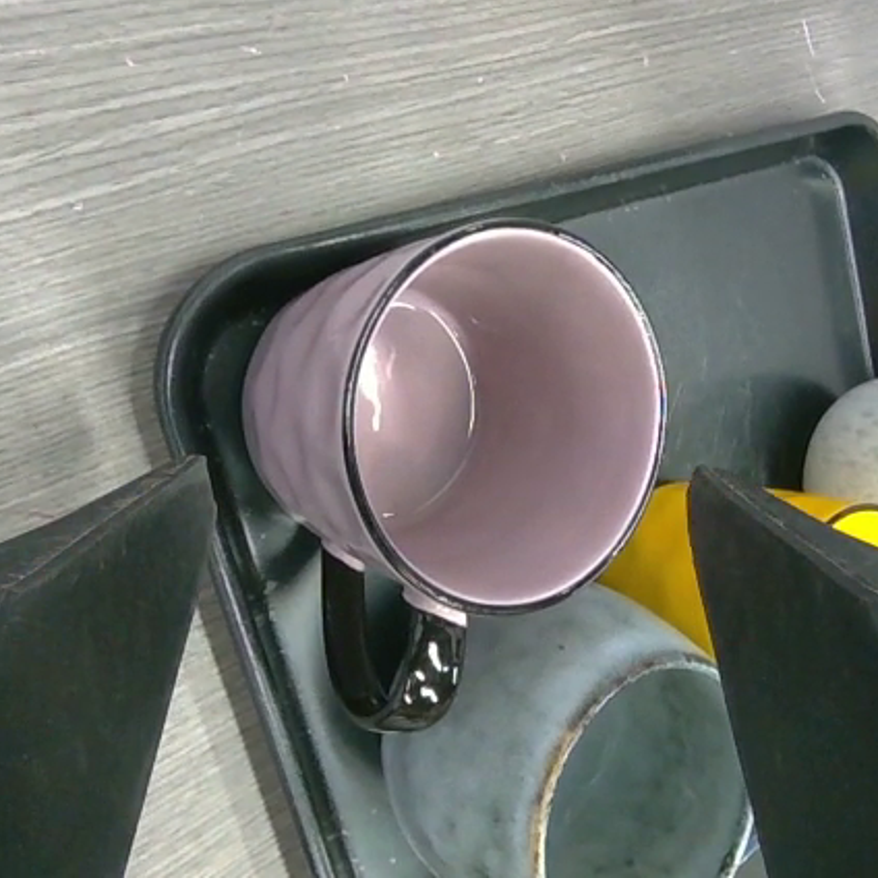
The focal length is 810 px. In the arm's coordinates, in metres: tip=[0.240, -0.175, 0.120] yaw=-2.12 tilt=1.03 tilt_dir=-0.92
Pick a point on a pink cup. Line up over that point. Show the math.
Pink cup: pixel (456, 402)
Spot straight below the gripper: (264, 452)
Gap right in the picture ≈ 0.061 m
Gap up in the picture ≈ 0.016 m
Picture right, in the arm's axes = (cos(yaw), sin(yaw)) = (cos(-2.12), sin(-2.12)) = (-0.522, -0.853)
Picture up, in the arm's axes = (-sin(yaw), cos(yaw)) = (0.853, -0.522)
Move = gap right * picture right + gap up * picture up = 0.061 * (-0.522, -0.853) + 0.016 * (0.853, -0.522) = (-0.018, -0.060) m
Goal = tip + move = (0.240, -0.175) + (-0.018, -0.060) = (0.222, -0.235) m
Distance to move = sqrt((-0.018)^2 + (-0.060)^2) = 0.063 m
Lined up before the move (within 0.02 m)? 0.063 >= 0.02, so no
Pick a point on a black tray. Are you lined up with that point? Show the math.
Black tray: pixel (765, 247)
Spot straight below the gripper: (264, 452)
Gap right in the picture ≈ 0.221 m
Gap up in the picture ≈ 0.087 m
Picture right, in the arm's axes = (cos(yaw), sin(yaw)) = (cos(-2.12), sin(-2.12)) = (-0.522, -0.853)
Picture up, in the arm's axes = (-sin(yaw), cos(yaw)) = (0.853, -0.522)
Move = gap right * picture right + gap up * picture up = 0.221 * (-0.522, -0.853) + 0.087 * (0.853, -0.522) = (-0.041, -0.234) m
Goal = tip + move = (0.240, -0.175) + (-0.041, -0.234) = (0.199, -0.409) m
Distance to move = sqrt((-0.041)^2 + (-0.234)^2) = 0.238 m
Lined up (within 0.02 m)? 0.238 >= 0.02, so no
